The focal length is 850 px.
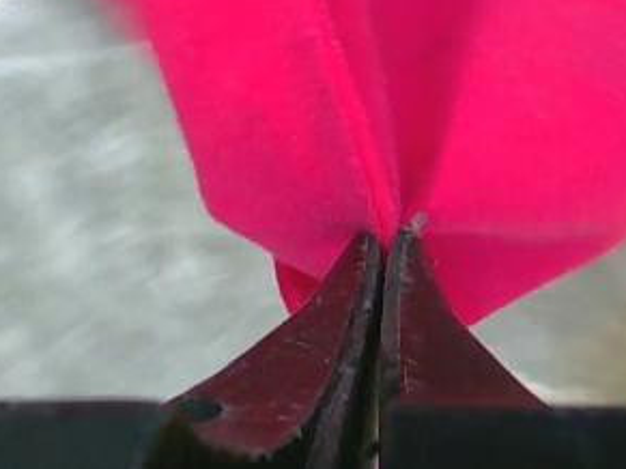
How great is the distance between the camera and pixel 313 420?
0.249 feet

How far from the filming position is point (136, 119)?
0.348 m

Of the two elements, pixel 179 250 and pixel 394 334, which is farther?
pixel 179 250

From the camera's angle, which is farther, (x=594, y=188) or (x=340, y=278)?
(x=594, y=188)

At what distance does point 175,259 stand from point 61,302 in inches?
1.95

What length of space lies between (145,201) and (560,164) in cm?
17.0

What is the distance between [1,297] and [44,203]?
4.4 centimetres

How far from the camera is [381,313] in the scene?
11.0 cm

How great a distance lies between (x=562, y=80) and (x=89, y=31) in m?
0.190

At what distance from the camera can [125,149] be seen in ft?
1.151

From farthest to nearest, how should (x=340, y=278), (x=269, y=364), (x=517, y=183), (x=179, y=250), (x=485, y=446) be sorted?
(x=179, y=250) → (x=517, y=183) → (x=340, y=278) → (x=269, y=364) → (x=485, y=446)

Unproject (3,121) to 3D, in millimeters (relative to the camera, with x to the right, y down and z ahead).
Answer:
(-121, -45, 347)

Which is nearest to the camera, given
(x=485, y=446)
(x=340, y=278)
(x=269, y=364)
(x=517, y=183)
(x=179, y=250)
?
(x=485, y=446)

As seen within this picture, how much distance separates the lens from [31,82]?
0.343m

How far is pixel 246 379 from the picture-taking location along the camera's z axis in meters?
0.088

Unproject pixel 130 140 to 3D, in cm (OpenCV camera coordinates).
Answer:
(-7.3, -3.8, 35.0)

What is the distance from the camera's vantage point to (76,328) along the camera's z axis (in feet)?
1.214

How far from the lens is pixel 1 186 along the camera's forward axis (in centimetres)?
35.3

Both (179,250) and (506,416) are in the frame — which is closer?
(506,416)

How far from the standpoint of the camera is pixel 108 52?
341mm

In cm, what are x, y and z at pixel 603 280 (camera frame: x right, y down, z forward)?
(13.0, 2.1, 37.2)

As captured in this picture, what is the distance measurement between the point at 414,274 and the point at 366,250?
0.053 ft
